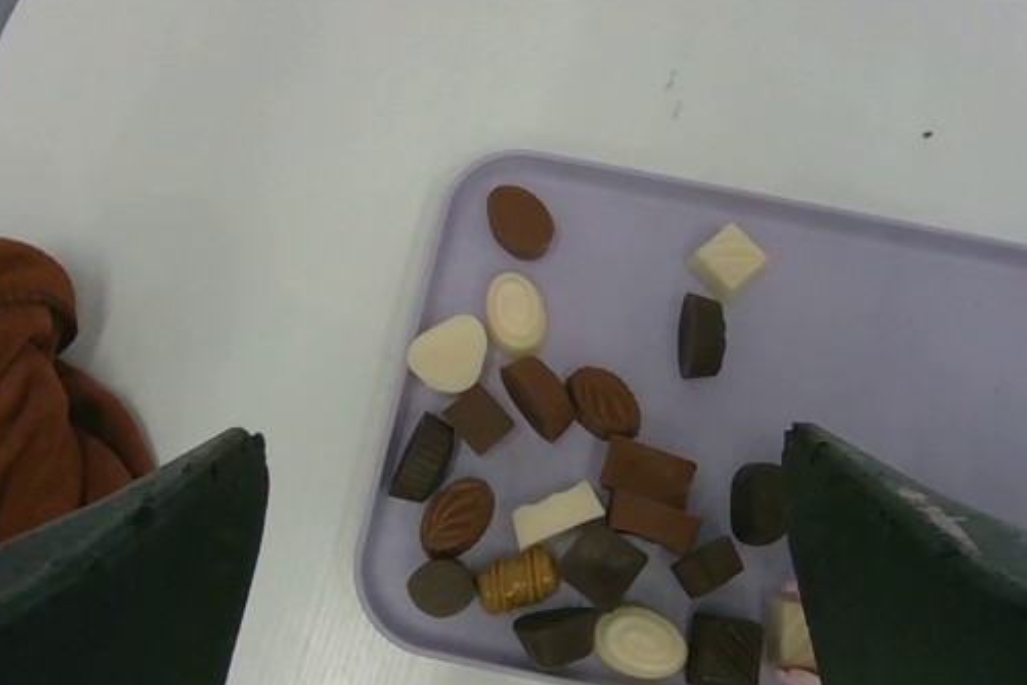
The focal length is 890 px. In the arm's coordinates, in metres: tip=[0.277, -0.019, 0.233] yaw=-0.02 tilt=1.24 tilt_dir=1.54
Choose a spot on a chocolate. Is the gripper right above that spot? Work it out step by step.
Chocolate: at (573, 493)
Going straight down, the gripper lands at: (517, 564)
Gap right in the picture ≈ 0.021 m
Gap up in the picture ≈ 0.026 m
Picture right, in the arm's axes = (cos(yaw), sin(yaw)) = (cos(-0.02), sin(-0.02)) = (1.000, -0.020)
Picture up, in the arm's axes = (-sin(yaw), cos(yaw)) = (0.020, 1.000)
Move = gap right * picture right + gap up * picture up = 0.021 * (1.000, -0.020) + 0.026 * (0.020, 1.000) = (0.022, 0.026) m
Target = tip + move = (0.277, -0.019) + (0.022, 0.026) = (0.299, 0.007) m
Distance to move = sqrt(0.022^2 + 0.026^2) = 0.034 m
Lined up (within 0.02 m)? 0.034 >= 0.02, so no
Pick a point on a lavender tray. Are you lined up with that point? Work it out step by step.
Lavender tray: at (921, 330)
Going straight down, the gripper lands at: (517, 564)
Gap right in the picture ≈ 0.180 m
Gap up in the picture ≈ 0.101 m
Picture right, in the arm's axes = (cos(yaw), sin(yaw)) = (cos(-0.02), sin(-0.02)) = (1.000, -0.020)
Picture up, in the arm's axes = (-sin(yaw), cos(yaw)) = (0.020, 1.000)
Move = gap right * picture right + gap up * picture up = 0.180 * (1.000, -0.020) + 0.101 * (0.020, 1.000) = (0.182, 0.097) m
Target = tip + move = (0.277, -0.019) + (0.182, 0.097) = (0.459, 0.078) m
Distance to move = sqrt(0.182^2 + 0.097^2) = 0.206 m
Lined up (within 0.02 m)? 0.206 >= 0.02, so no
